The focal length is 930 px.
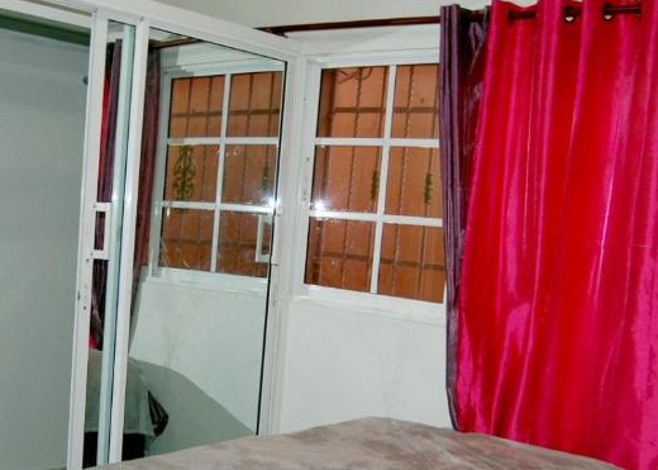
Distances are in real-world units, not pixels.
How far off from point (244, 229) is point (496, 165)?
43.9 inches

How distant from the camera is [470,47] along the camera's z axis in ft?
11.1

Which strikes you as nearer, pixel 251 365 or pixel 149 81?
pixel 149 81

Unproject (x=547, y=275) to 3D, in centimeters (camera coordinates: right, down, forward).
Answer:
(71, 13, 310)

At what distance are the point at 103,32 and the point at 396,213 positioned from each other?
4.33 feet

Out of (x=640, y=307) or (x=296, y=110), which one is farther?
(x=296, y=110)

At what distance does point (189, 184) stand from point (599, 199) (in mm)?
1536

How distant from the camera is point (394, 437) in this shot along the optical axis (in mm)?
2844

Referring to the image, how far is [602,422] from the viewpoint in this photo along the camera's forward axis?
117 inches

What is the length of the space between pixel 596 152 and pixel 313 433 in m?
1.25

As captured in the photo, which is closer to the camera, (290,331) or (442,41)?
(442,41)

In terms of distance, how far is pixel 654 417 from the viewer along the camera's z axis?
2858 millimetres

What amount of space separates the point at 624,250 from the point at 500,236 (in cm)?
42

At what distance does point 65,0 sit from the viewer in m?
2.98

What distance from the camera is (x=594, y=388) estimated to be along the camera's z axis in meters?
2.98

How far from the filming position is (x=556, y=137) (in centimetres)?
311

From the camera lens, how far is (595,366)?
2978 millimetres

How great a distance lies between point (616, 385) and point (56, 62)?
2.46 meters

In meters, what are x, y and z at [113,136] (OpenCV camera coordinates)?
(-0.75, -0.34, 3.22)

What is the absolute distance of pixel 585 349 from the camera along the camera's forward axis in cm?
298

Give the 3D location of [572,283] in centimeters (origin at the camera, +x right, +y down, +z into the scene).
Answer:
(78, 16, 303)
